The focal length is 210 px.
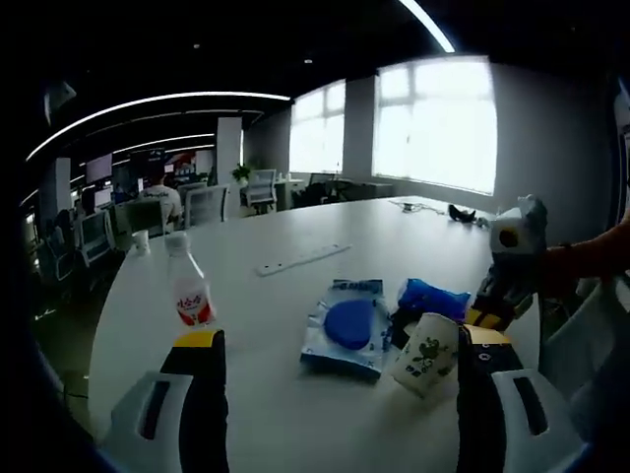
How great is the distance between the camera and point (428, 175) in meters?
2.333

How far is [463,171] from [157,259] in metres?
2.676

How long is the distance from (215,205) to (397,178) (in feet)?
7.242

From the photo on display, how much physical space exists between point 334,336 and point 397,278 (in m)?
0.245

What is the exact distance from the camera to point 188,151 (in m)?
4.406

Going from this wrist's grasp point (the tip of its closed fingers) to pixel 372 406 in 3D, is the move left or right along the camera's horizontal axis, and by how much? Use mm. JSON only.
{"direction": "right", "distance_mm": 45}

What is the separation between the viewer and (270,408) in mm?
174

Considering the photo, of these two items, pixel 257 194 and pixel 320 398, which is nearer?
pixel 320 398

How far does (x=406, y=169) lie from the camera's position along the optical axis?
2549mm

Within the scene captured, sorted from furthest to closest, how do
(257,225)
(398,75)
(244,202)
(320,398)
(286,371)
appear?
(244,202), (398,75), (257,225), (286,371), (320,398)

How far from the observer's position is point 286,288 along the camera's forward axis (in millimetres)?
420

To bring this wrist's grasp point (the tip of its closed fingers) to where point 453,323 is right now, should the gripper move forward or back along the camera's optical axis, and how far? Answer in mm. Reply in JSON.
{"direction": "forward", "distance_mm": 53}

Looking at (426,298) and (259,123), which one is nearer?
(426,298)

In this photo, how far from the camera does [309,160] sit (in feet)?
12.895

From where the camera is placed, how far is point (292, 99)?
3.840 metres

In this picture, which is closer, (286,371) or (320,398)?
(320,398)

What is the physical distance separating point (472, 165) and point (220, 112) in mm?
5556

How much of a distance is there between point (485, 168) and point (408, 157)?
1.053 meters

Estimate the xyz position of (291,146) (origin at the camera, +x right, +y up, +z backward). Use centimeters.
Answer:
(-97.2, 215.7, -423.1)

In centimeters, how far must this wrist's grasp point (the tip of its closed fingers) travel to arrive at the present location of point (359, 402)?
15.2

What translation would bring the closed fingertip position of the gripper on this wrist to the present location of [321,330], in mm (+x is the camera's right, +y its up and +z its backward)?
(-19, -81, -172)

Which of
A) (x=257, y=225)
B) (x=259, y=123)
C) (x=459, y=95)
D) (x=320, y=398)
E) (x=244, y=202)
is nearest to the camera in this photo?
(x=320, y=398)

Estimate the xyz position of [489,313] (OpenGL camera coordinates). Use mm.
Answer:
(169, -77, -173)

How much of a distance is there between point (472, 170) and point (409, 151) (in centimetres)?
89.0

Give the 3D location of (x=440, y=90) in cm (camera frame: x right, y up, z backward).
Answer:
(130.7, 190.6, -183.5)

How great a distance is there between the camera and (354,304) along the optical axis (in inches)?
13.97

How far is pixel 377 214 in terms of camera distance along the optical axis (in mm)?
1104
